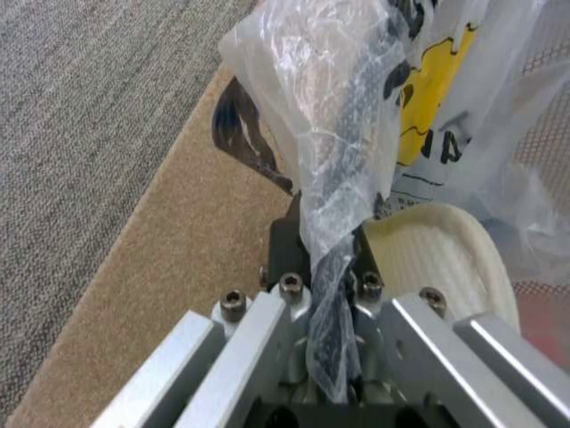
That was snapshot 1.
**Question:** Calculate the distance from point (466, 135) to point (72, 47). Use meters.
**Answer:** 0.513

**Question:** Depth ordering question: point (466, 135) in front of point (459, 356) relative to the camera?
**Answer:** No

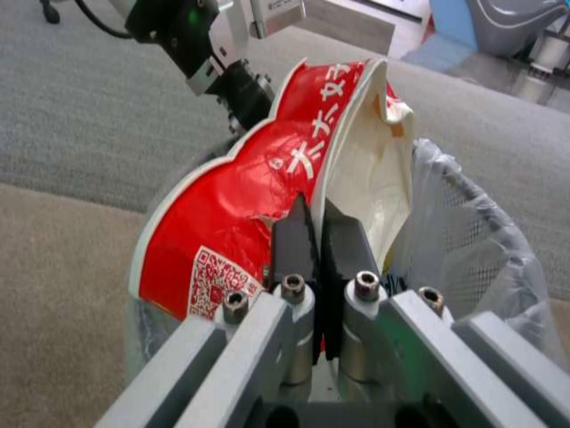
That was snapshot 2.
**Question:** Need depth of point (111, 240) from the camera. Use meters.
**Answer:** 0.509

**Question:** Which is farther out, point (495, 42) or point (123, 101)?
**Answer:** point (495, 42)

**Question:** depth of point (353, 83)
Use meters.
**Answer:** 0.153

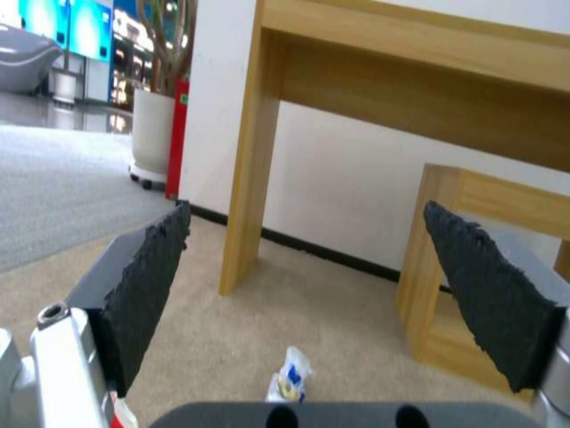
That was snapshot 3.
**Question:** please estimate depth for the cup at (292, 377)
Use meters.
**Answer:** 0.631

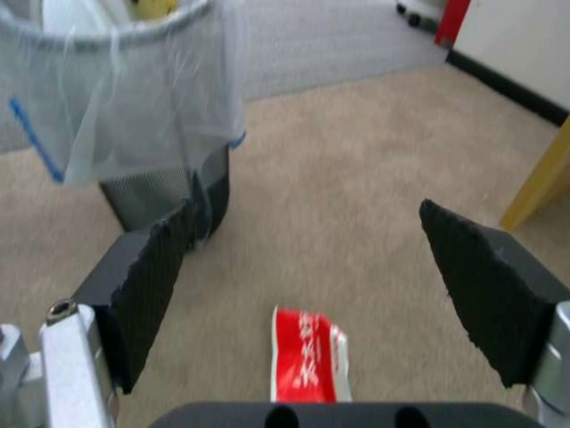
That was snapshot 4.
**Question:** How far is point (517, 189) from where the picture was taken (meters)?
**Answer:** 0.727

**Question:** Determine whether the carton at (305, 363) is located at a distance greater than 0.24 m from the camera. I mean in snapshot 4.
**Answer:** Yes

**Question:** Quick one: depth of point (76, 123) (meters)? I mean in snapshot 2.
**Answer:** 0.734

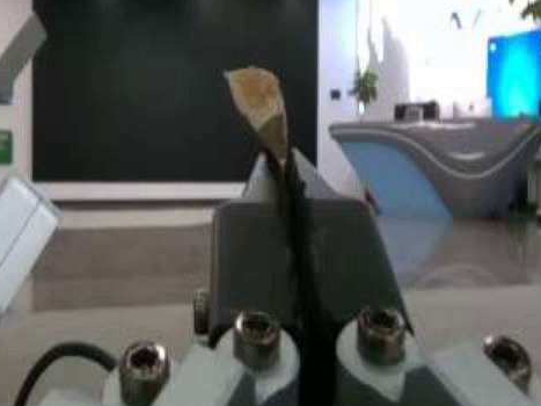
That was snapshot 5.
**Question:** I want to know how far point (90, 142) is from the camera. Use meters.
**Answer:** 6.096

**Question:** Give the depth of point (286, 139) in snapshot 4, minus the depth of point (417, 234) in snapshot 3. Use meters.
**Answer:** -0.379

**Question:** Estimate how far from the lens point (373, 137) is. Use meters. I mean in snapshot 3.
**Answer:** 1.457

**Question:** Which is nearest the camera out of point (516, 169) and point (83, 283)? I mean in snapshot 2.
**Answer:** point (83, 283)

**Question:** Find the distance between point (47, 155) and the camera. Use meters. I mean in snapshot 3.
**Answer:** 2.102

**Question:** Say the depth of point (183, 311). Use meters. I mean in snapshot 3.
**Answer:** 0.863

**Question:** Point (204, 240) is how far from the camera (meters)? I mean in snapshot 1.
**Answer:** 0.355

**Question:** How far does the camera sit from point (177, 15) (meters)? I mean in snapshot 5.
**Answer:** 6.274

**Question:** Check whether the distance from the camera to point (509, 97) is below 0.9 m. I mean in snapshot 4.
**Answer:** No

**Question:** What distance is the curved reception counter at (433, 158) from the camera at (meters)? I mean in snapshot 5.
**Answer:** 5.300

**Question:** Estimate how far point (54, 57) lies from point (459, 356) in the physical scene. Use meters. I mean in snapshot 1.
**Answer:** 0.541

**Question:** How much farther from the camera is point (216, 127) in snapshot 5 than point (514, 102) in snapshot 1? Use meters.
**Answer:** 6.290

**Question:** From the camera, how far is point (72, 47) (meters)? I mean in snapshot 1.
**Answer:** 0.421

